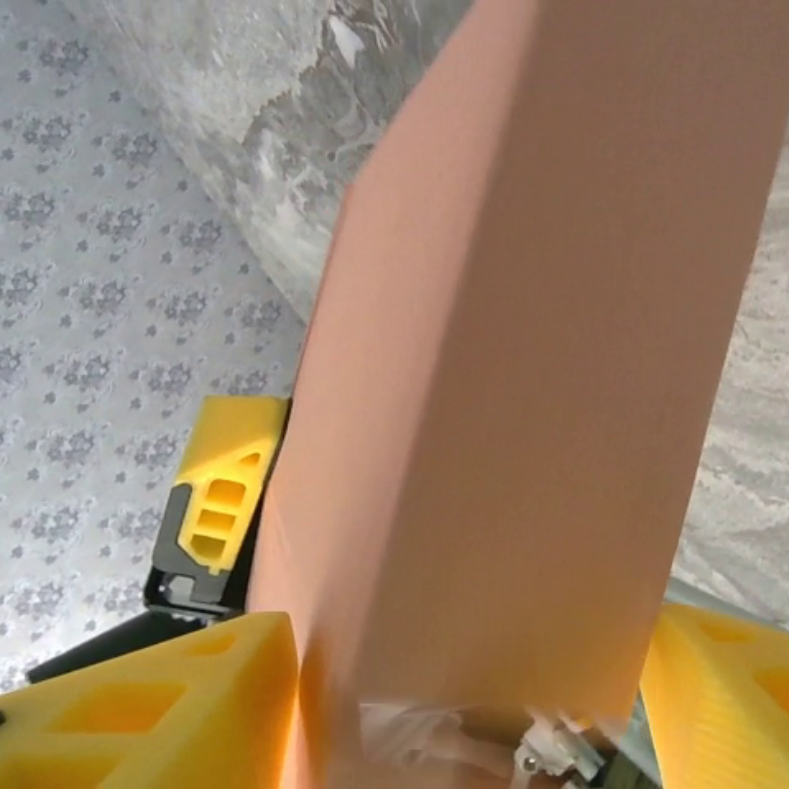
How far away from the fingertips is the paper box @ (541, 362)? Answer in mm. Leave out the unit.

43

